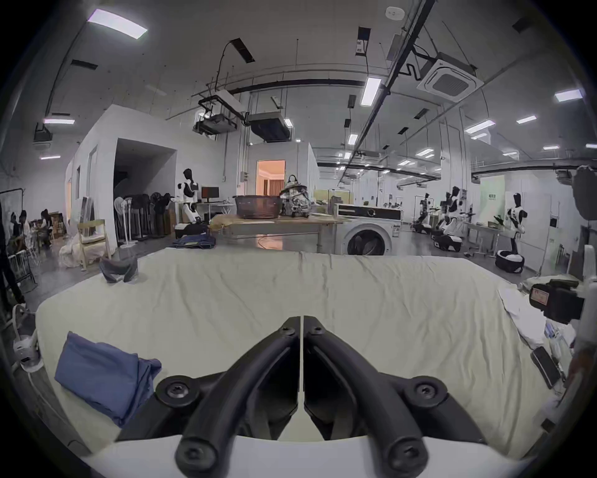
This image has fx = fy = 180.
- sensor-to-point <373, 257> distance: 93.3 cm
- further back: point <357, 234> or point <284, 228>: point <357, 234>
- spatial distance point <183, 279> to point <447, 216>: 506.4 cm
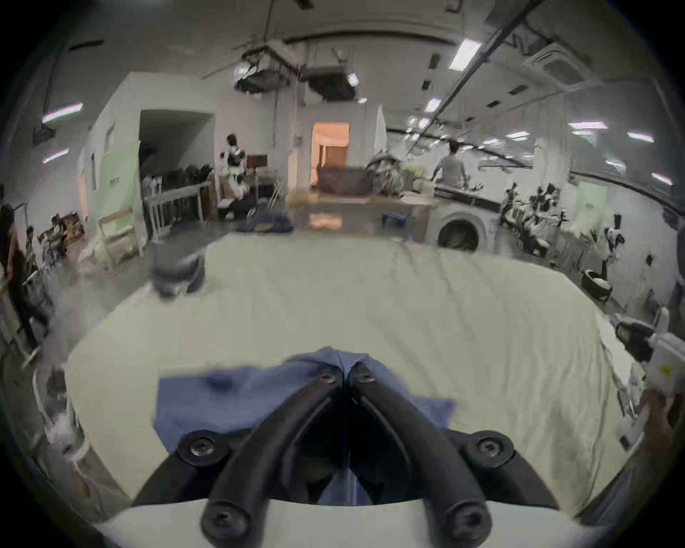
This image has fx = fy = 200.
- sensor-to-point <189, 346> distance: 31.5 cm
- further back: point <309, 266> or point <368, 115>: point <368, 115>
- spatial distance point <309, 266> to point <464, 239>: 133.7 cm
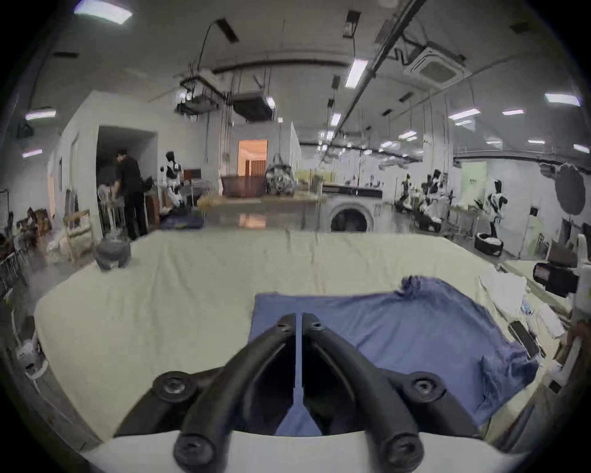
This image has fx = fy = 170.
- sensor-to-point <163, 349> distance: 23.2 cm
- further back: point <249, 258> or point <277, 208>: point <277, 208>
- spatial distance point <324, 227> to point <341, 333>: 132.1 cm
